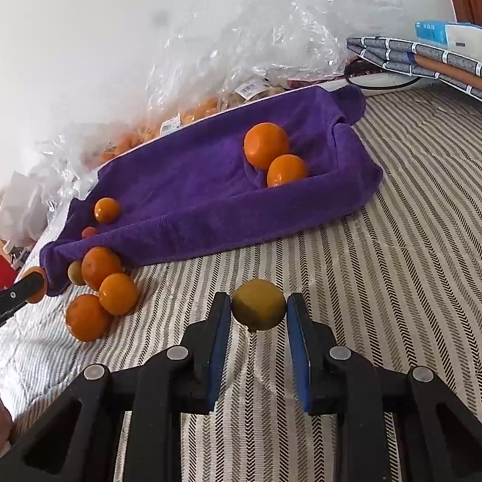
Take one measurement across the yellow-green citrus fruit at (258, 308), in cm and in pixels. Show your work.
True size ≈ 2.3 cm
Endpoints: (258, 278), (258, 330)
Size in the image = 330 - 278 = 52 px
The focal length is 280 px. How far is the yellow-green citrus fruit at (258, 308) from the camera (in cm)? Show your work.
Distance = focal length × true size / size in the image = 280 × 2.3 / 52 = 12.4 cm
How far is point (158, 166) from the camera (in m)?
0.367
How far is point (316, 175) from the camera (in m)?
0.215
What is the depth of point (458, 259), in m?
0.128
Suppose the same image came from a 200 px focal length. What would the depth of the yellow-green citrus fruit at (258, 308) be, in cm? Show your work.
Distance = focal length × true size / size in the image = 200 × 2.3 / 52 = 8.8 cm
